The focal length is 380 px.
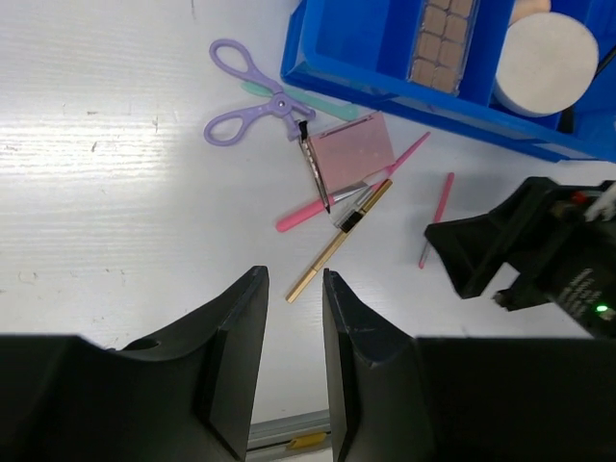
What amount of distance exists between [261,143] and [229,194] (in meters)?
0.052

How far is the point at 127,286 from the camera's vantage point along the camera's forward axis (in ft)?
1.036

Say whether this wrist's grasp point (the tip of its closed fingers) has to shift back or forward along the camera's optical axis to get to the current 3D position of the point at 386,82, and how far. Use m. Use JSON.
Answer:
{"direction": "forward", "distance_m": 0.112}

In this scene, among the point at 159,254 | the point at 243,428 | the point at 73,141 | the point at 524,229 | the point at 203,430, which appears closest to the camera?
the point at 203,430

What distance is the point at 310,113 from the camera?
0.330 metres

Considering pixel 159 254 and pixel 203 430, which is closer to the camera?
pixel 203 430

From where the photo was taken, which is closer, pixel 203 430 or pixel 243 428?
pixel 203 430

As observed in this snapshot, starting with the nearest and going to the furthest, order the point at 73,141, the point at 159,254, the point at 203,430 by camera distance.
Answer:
1. the point at 203,430
2. the point at 73,141
3. the point at 159,254

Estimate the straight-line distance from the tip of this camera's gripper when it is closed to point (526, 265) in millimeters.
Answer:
192

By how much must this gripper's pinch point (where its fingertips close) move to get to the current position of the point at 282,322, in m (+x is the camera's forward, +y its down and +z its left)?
(0.217, 0.069, 0.019)

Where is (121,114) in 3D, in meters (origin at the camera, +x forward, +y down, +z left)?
(0.290, -0.093, 0.144)

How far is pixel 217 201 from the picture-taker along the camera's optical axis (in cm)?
32.5

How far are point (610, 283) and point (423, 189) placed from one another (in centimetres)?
19.2

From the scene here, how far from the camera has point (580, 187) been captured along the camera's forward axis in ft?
0.770

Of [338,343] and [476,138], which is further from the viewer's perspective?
[476,138]

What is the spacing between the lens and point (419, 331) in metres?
0.419

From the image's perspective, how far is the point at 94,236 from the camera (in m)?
0.301

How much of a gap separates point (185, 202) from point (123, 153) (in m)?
0.060

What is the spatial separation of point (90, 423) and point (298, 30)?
12.23 inches

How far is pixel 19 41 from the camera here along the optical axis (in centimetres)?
26.3

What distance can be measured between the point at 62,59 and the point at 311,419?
1.287 ft

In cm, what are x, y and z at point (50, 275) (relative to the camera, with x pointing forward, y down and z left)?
(29.6, 3.3, 20.4)

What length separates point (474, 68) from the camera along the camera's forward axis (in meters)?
0.326

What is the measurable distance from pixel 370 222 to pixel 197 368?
1.048ft

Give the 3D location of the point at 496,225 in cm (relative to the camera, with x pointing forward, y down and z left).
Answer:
(26.0, -0.6, -13.0)

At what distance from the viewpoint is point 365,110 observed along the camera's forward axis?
0.347 m

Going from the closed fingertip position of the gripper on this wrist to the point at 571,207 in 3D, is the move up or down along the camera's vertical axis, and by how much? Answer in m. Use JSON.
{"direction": "up", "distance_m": 0.033}
